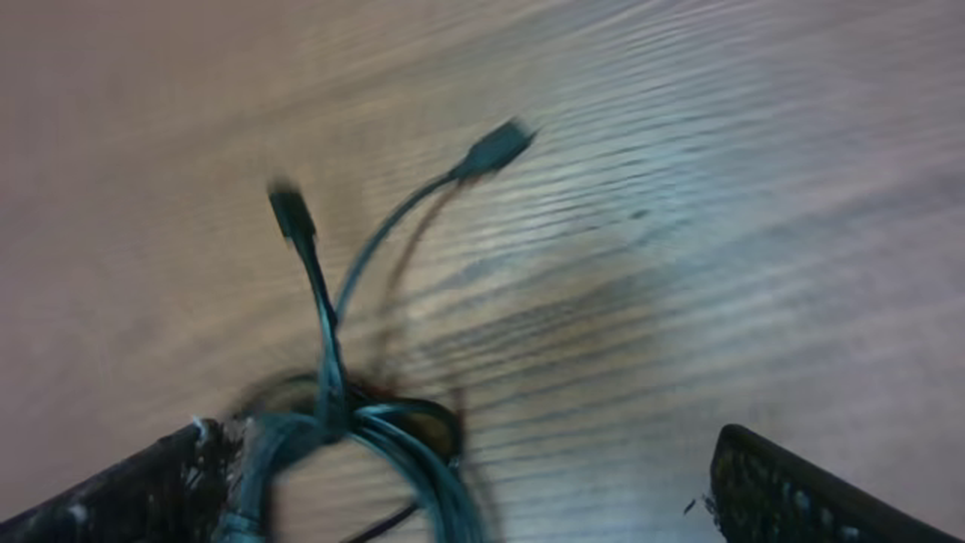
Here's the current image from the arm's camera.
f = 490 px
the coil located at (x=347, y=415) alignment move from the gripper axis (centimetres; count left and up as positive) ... (+5.5, -7.0)
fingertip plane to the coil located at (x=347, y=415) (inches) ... 3.5
